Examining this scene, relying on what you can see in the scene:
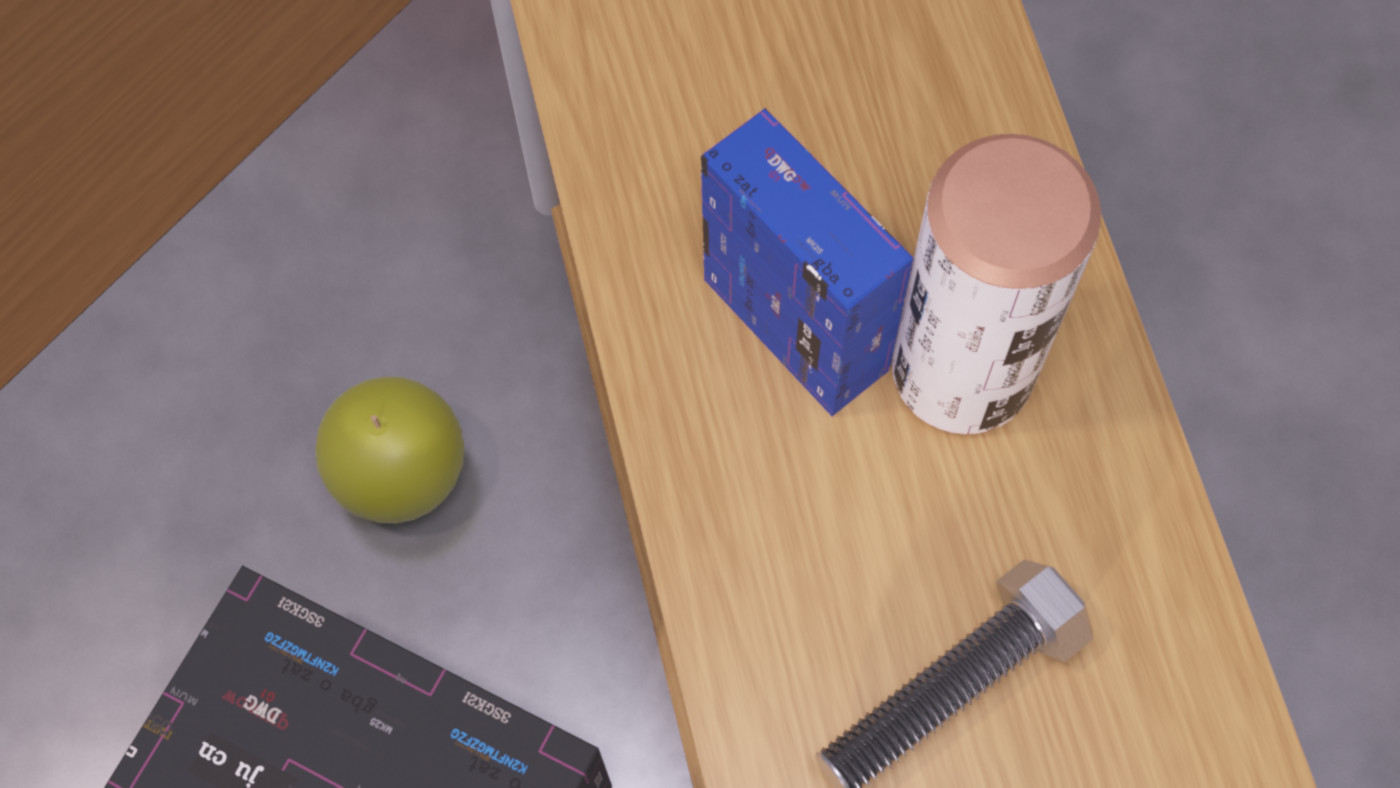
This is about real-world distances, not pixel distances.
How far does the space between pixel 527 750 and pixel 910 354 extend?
0.767ft

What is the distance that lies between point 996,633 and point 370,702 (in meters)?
0.268

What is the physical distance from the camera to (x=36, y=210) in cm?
187.7

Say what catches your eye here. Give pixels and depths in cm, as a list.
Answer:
- box (801, 261): 57.6 cm
- can (992, 279): 53.5 cm

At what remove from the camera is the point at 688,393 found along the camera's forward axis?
66.3cm

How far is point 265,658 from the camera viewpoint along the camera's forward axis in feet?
2.404

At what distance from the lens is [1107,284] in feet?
2.223

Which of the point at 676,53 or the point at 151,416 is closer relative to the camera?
the point at 676,53

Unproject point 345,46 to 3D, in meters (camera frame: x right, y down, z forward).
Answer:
(-0.388, -0.380, 1.947)

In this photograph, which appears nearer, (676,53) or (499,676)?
(676,53)

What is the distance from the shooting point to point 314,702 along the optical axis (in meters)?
0.726

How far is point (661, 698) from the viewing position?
82.1cm

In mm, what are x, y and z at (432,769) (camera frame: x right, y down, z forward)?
(-107, 151, 715)

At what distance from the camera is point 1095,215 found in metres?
0.541

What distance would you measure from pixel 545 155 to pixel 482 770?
303 mm

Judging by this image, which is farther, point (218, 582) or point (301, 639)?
point (218, 582)

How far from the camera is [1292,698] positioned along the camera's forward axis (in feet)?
2.679

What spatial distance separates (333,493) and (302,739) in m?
0.137
